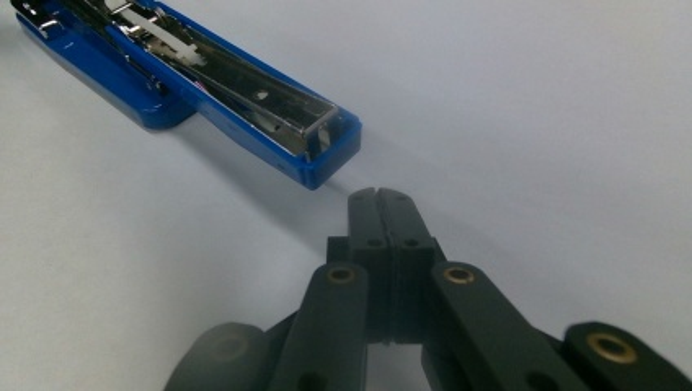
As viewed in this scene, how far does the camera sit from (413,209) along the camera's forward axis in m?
0.09

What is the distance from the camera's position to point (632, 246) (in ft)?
0.39

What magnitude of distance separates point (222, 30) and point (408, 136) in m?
0.12

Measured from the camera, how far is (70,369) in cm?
10.1

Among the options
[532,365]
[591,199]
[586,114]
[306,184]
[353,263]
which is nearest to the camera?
[532,365]

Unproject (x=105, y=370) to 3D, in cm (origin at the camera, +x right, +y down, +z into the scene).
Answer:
(-6.9, 5.0, 10.1)

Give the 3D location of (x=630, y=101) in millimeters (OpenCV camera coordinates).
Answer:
(126, -41, 156)

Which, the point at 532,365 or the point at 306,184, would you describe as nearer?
the point at 532,365

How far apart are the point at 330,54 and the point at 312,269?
0.11 metres

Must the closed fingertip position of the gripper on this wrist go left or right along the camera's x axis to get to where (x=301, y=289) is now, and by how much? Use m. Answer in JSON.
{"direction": "left", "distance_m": 0.023}

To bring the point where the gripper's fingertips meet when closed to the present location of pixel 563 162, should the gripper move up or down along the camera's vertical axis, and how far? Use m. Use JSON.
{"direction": "up", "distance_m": 0.019}

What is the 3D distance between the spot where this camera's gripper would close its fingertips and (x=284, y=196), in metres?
0.04

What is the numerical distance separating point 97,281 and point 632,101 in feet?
0.73

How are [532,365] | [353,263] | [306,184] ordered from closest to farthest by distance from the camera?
1. [532,365]
2. [353,263]
3. [306,184]

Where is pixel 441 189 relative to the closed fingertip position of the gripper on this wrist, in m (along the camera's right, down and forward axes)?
(0.027, -0.008, 0.020)

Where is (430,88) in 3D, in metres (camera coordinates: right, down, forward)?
(0.039, -0.049, 0.162)

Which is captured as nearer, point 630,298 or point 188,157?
point 630,298

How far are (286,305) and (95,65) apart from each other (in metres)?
0.14

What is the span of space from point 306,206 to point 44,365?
0.09 m

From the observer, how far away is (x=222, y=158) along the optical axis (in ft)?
0.47

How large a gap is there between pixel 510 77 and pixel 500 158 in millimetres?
51

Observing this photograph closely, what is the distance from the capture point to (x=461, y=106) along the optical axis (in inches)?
6.13

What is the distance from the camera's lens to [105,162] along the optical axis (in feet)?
0.47

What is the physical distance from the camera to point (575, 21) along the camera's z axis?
0.19 metres

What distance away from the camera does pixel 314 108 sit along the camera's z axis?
0.10 metres

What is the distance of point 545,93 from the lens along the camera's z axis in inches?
6.28
